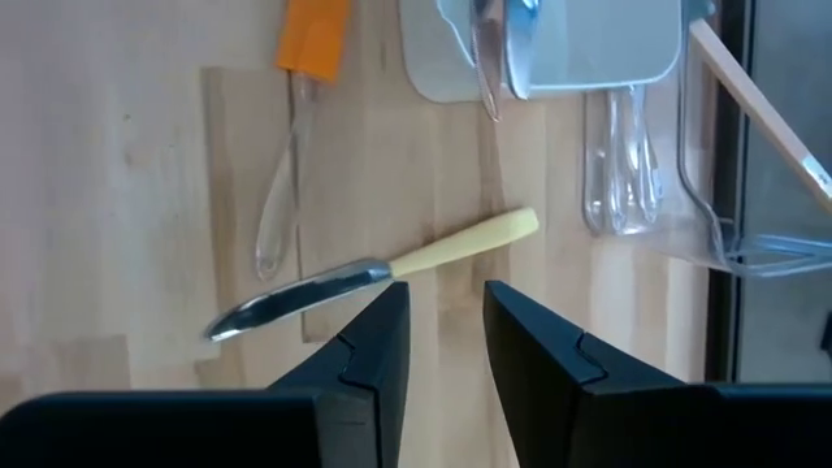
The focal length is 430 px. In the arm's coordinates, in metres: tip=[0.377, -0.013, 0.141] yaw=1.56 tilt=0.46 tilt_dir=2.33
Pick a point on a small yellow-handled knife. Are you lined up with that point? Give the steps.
Small yellow-handled knife: at (377, 276)
Where the gripper would land: (347, 250)
Error right in the image ~ 0.017 m
Error up in the image ~ -0.016 m
Image right, in the arm's axes = (cos(yaw), sin(yaw)) = (cos(1.56), sin(1.56)) = (0.011, 1.000)
Image up, in the arm's axes = (-sin(yaw), cos(yaw)) = (-1.000, 0.011)
Move = error right * image right + error up * image up = 0.017 * (0.011, 1.000) + (-0.016) * (-1.000, 0.011) = (0.016, 0.017) m
Target = tip + move = (0.377, -0.013) + (0.016, 0.017) = (0.393, 0.004) m
Distance to move = sqrt(0.016**2 + 0.017**2) = 0.023 m
Lined up (within 0.02 m)? 0.023 >= 0.02, so no
